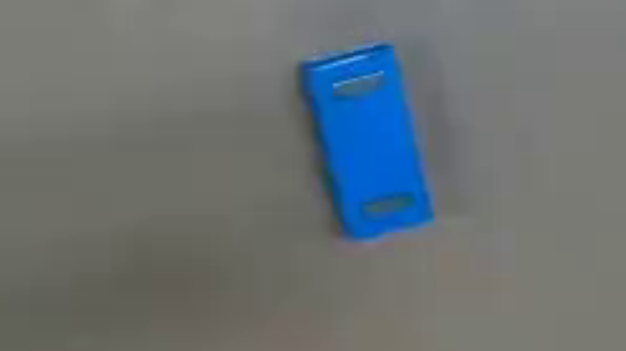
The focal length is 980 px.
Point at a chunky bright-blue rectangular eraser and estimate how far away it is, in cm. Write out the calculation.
Location: (354, 87)
Endpoints: (345, 53), (392, 231)
Size in the image = √((392 - 345)² + (231 - 53)²) = 184 px
Actual size ≈ 10.8 cm
Distance = focal length × actual size / size in the image = 980 × 10.8 / 184 = 57.5 cm
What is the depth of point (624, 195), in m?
0.599
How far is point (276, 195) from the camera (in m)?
0.604
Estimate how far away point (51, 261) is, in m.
0.613
